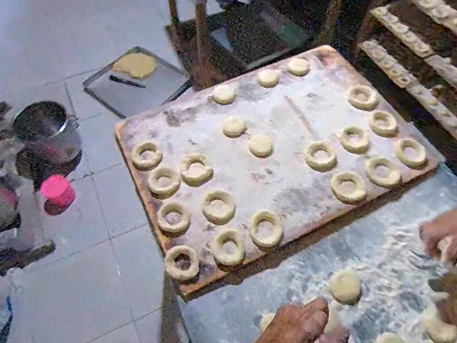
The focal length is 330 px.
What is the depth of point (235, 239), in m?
0.588
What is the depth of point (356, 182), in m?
0.651
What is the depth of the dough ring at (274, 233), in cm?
61.3
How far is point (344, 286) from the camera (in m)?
0.573
